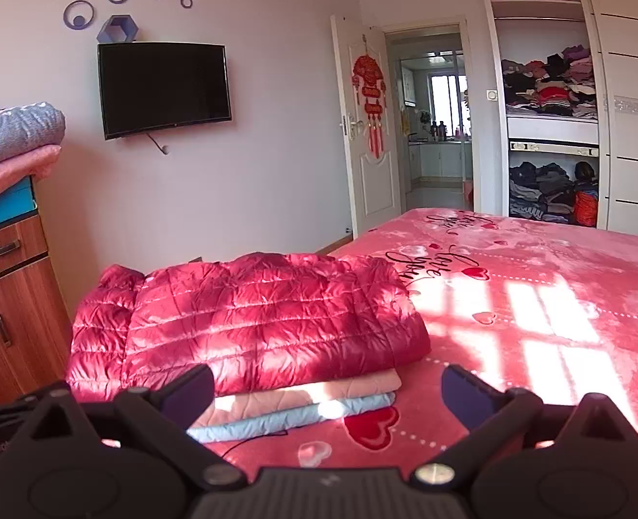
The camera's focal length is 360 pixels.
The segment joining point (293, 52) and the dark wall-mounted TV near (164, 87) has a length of 104 centimetres.
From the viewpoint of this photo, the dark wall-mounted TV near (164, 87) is 142 centimetres away.
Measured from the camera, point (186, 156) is 166 centimetres away.
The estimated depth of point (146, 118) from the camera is 138 centimetres.
